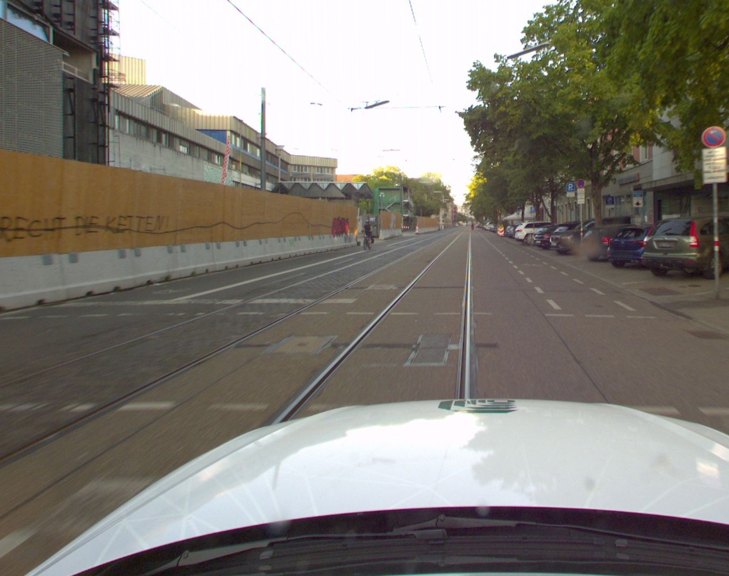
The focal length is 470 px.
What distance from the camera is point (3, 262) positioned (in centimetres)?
1065

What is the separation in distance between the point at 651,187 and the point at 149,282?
21.0 meters

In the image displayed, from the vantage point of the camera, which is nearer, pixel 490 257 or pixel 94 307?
pixel 94 307

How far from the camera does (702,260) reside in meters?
10.3

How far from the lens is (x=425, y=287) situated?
11.3 m

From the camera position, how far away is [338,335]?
705 cm

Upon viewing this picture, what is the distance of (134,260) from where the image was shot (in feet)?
45.6

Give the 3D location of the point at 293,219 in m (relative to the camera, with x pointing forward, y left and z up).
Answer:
(24.66, 3.28, 3.44)

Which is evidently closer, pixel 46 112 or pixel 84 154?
pixel 46 112

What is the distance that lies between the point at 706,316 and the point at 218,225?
15.4 metres

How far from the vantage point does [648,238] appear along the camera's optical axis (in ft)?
37.5

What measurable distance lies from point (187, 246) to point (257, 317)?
8.68 meters

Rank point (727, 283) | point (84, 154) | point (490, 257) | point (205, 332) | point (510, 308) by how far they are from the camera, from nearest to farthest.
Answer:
point (205, 332), point (510, 308), point (727, 283), point (490, 257), point (84, 154)

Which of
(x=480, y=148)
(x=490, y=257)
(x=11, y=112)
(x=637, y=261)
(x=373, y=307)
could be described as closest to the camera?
(x=373, y=307)

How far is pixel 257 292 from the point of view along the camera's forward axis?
11.9 meters

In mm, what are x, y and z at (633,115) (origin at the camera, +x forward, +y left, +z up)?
(13639, -9002, 5638)

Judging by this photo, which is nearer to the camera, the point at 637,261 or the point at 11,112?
the point at 637,261

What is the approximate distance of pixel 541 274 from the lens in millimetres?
13944

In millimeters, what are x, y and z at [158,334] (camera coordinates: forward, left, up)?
(7656, 2781, -590)

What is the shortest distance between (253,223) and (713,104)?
16921 millimetres

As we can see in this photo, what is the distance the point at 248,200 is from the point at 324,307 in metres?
11.9

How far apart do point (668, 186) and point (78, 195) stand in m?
22.5

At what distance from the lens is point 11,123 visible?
99.9ft
